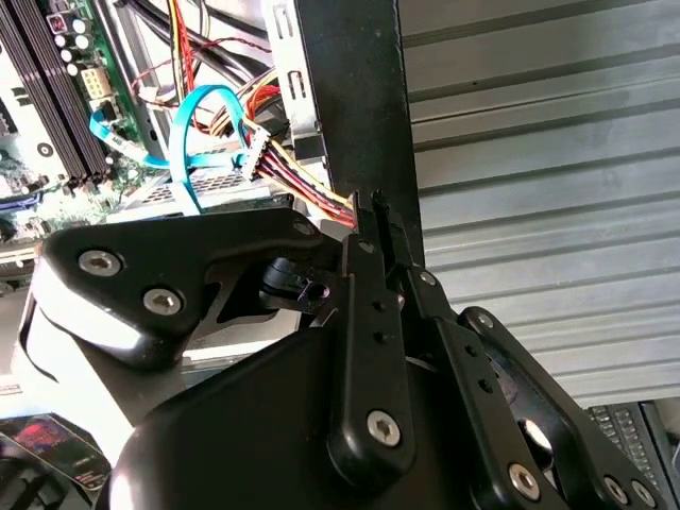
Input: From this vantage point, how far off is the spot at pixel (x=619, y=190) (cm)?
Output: 36.2 cm.
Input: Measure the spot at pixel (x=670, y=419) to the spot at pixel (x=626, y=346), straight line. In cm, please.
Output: 30.3 cm.
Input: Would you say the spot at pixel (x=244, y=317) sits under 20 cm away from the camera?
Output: Yes.
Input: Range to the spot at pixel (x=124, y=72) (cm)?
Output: 31.1 cm.
